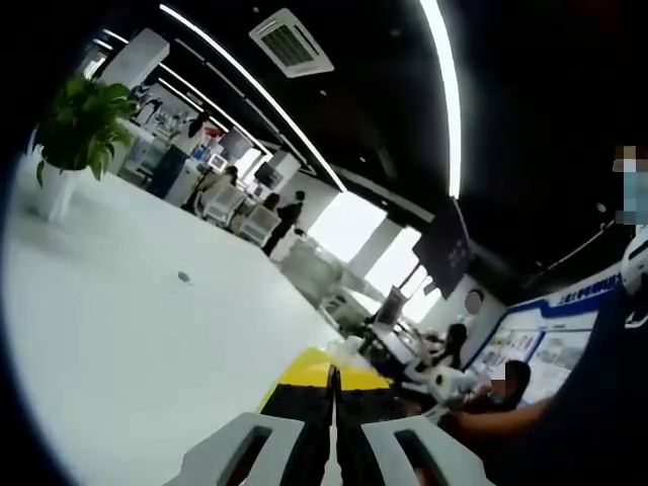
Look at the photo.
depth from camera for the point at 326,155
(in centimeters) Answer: 475.4 centimeters
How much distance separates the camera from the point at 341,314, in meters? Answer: 2.413 meters
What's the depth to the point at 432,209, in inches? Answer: 152.1 inches
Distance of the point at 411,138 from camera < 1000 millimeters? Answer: no
